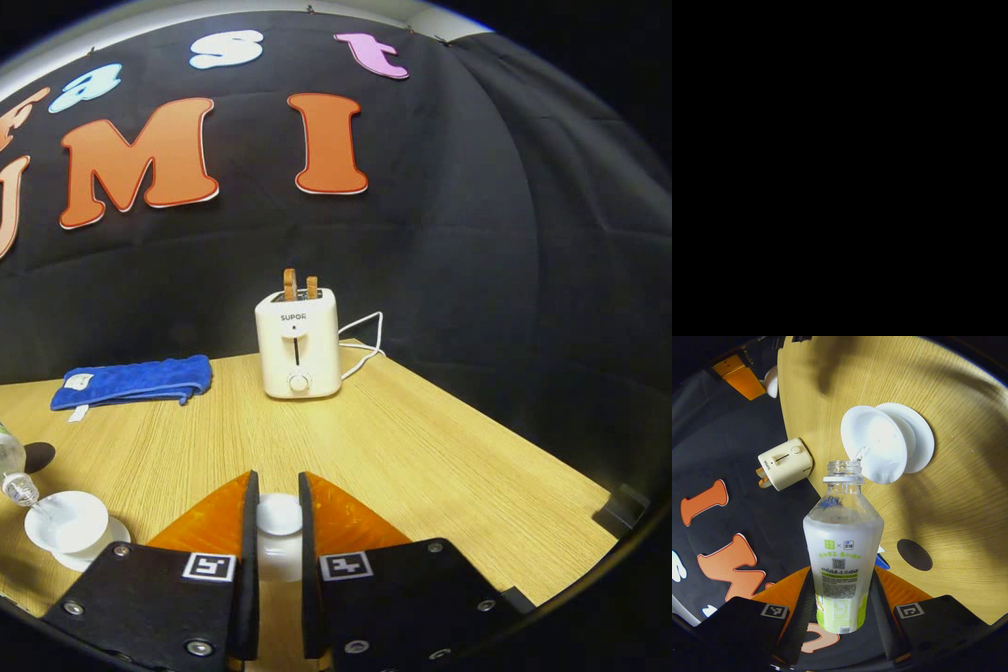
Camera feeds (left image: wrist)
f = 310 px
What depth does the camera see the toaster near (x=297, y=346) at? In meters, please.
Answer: 0.460
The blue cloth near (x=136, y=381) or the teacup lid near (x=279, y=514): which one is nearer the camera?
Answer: teacup lid
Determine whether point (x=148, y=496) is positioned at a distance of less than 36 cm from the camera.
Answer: Yes
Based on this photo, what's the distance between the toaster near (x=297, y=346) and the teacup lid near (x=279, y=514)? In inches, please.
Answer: 14.2
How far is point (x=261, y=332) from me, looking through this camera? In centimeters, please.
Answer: 46.5
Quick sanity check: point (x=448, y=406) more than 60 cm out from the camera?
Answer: No
